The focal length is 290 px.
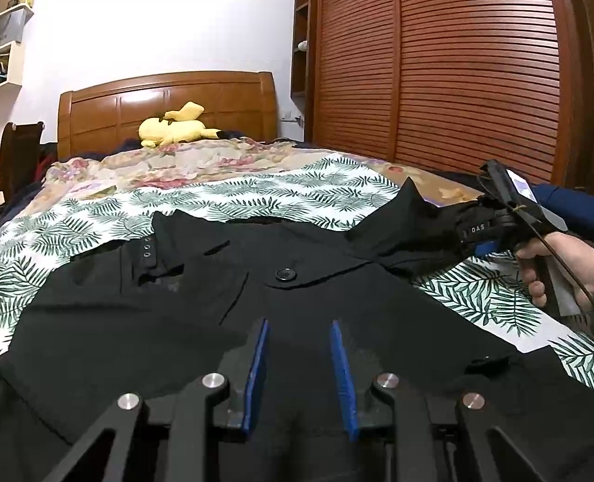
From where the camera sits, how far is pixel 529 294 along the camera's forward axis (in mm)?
277

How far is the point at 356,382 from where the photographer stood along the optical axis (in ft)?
0.252

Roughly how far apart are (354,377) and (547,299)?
1.058ft

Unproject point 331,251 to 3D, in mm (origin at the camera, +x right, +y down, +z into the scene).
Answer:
(44, 14, 364)

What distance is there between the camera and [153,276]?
0.319m

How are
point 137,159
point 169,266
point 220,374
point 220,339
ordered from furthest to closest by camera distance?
1. point 137,159
2. point 169,266
3. point 220,339
4. point 220,374

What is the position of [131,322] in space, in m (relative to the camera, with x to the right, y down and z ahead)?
(-0.154, 0.074, 0.225)

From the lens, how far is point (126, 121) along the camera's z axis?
1376mm

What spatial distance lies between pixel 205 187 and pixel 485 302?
28.19 inches

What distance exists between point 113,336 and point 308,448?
186mm

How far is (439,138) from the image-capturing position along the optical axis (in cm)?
86.5

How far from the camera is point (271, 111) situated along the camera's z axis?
1821 millimetres

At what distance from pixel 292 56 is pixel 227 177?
1.478m

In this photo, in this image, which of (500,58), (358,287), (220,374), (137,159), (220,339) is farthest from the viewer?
(137,159)

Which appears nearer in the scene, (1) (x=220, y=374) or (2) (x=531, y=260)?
(1) (x=220, y=374)

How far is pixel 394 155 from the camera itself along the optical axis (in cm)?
108.9

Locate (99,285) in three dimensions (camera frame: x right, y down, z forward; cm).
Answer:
(-23.4, 5.0, 27.7)

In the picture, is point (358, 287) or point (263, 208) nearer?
point (358, 287)

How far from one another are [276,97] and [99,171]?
1278 mm

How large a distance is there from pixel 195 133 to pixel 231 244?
1.296 metres

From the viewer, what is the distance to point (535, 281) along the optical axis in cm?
25.0

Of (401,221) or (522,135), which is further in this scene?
(522,135)

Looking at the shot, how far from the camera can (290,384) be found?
0.186 metres
